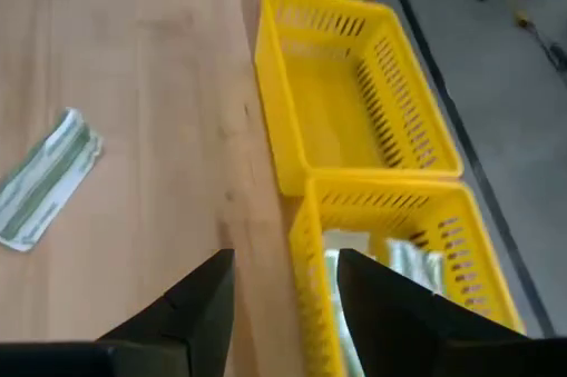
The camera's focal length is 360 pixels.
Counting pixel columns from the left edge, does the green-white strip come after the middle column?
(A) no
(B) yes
A
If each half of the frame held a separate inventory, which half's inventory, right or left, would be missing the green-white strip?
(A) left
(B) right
B
